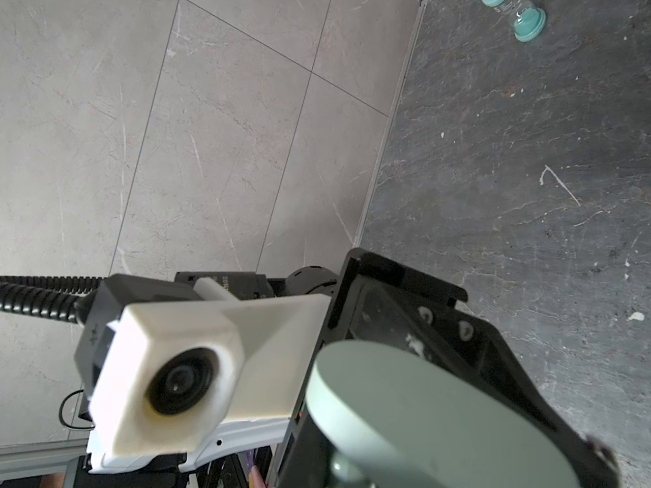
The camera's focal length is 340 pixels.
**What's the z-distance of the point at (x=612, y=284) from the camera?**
349 millimeters

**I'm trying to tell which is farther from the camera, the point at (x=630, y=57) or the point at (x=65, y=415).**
the point at (x=65, y=415)

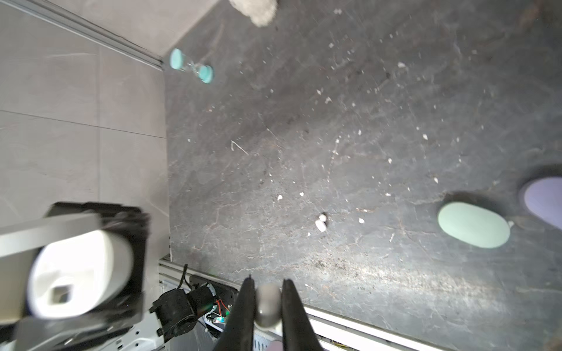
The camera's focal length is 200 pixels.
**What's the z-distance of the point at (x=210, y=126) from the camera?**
563 millimeters

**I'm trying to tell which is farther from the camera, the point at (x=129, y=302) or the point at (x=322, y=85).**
the point at (x=322, y=85)

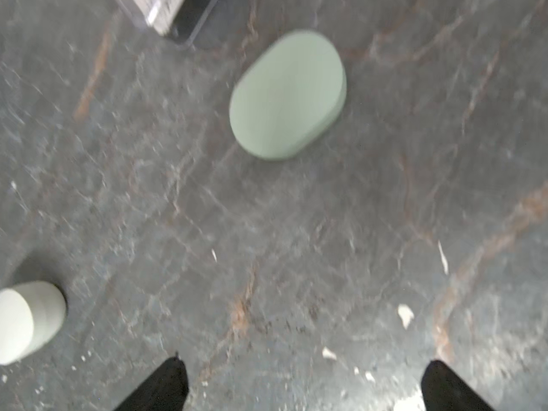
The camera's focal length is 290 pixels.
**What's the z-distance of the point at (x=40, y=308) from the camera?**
212 millimeters

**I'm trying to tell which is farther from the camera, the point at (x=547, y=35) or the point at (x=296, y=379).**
the point at (x=296, y=379)

